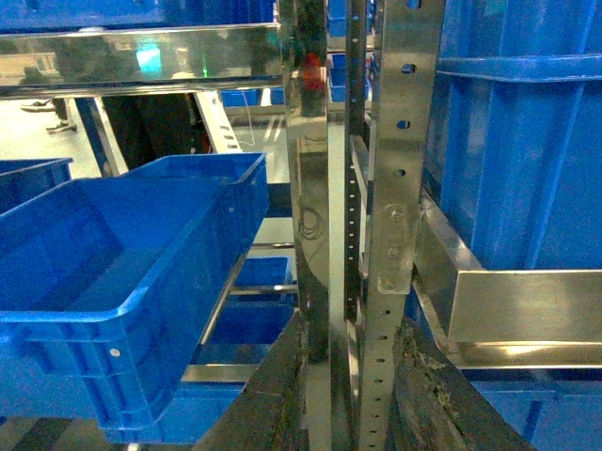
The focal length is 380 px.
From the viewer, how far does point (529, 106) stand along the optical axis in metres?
0.248

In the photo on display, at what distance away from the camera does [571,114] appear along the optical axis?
243 mm

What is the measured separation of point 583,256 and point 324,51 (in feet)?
0.855

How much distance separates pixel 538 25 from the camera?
237mm

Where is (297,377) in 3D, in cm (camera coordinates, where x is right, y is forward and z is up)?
(-0.2, 7.9, -3.0)

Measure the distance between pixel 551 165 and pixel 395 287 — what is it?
0.243 metres

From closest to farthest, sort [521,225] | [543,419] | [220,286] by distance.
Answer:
1. [521,225]
2. [543,419]
3. [220,286]

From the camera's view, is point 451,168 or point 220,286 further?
point 220,286

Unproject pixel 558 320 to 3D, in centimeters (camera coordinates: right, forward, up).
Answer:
(20.3, 30.6, -7.2)

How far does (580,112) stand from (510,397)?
381 mm

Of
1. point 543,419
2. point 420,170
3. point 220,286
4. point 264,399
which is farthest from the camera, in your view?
point 220,286

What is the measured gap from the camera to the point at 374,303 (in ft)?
1.593

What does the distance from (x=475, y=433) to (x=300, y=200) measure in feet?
1.063

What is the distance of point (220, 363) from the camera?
0.525 m

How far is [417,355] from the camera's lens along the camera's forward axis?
0.081 meters

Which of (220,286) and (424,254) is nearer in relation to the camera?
(424,254)

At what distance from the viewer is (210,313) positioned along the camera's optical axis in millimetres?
611

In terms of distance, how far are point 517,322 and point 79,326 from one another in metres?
0.388

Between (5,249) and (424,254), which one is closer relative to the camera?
(424,254)

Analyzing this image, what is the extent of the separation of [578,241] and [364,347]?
329 millimetres

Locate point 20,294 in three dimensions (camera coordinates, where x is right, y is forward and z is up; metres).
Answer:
(-0.470, 0.607, -0.099)

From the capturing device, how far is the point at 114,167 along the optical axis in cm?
116.0

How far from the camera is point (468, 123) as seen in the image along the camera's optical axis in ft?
1.124
